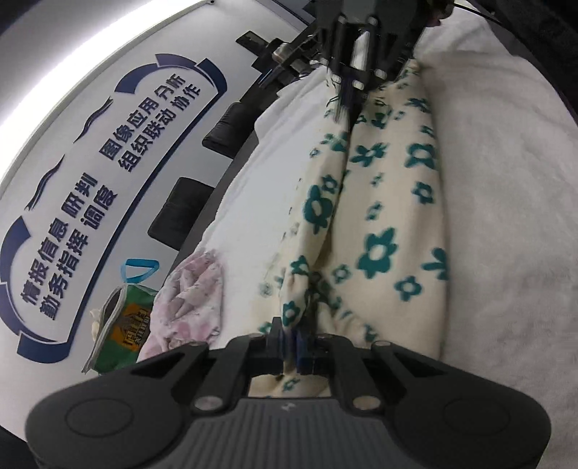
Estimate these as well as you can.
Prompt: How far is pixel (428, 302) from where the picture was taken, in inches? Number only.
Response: 4.3

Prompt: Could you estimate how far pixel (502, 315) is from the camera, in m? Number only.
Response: 0.086

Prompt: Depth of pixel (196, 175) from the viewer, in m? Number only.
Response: 2.550

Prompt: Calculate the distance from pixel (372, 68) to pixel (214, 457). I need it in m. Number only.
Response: 0.247

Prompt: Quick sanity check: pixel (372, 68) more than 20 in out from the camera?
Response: no

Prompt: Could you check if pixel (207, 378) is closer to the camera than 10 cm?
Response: yes

